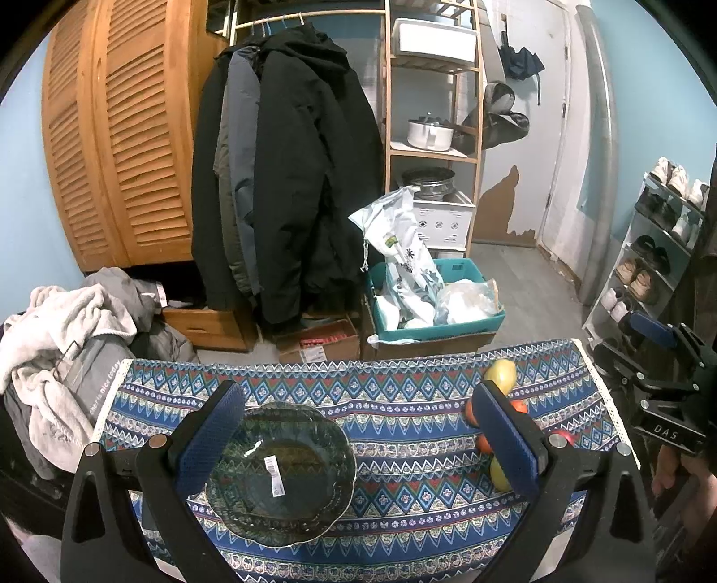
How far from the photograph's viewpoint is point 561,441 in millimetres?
60

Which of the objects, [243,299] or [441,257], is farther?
[441,257]

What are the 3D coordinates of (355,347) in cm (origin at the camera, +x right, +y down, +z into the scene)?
(-0.5, 14.4, 86.9)

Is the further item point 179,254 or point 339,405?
point 179,254

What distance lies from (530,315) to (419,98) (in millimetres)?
1120

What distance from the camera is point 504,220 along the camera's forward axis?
63.82 inches

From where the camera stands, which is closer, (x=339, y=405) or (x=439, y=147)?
(x=339, y=405)

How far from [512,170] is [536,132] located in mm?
330

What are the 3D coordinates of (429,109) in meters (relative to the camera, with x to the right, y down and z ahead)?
(0.277, -0.740, 0.837)

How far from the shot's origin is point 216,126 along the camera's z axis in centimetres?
47.7

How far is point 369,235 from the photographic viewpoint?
23.43 inches

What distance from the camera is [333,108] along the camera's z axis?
521mm

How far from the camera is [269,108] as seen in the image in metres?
0.45

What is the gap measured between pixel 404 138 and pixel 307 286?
63.1cm

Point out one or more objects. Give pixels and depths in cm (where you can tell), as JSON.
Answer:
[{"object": "shoe rack", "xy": [650, 251]}, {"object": "dark glass bowl", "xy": [282, 471]}, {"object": "yellow mango", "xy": [501, 376], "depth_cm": 44.0}, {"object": "patterned tablecloth", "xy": [403, 507], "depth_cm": 31.4}]

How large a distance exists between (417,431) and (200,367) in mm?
441

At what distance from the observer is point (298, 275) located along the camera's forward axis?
68.2 centimetres

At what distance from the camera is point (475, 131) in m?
0.67
